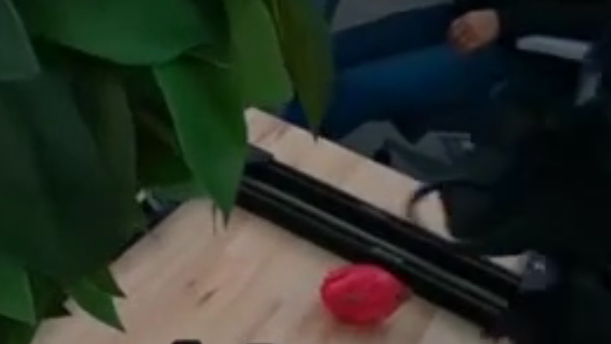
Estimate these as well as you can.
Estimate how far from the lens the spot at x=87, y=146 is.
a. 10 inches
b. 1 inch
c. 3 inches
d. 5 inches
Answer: d. 5 inches
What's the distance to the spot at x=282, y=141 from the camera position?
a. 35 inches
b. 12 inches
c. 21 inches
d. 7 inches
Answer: a. 35 inches
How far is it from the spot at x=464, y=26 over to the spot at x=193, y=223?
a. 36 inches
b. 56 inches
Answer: b. 56 inches
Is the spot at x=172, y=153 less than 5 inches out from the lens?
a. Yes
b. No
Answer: b. No
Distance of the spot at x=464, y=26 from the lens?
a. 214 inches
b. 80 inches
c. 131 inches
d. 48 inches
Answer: b. 80 inches
